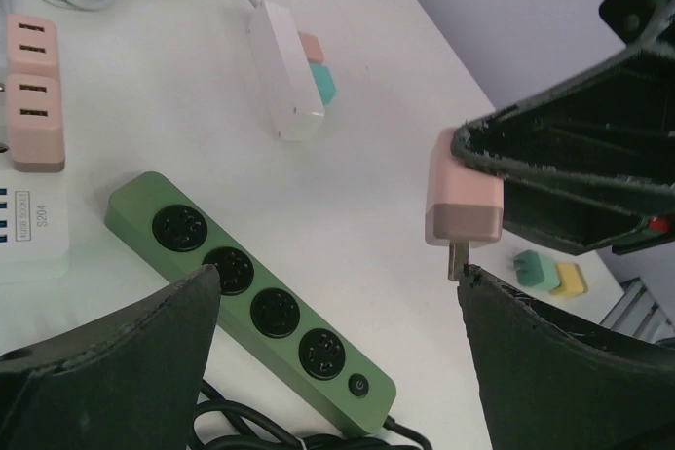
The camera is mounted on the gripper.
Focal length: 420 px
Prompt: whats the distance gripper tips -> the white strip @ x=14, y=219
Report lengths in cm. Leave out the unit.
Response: 21.3

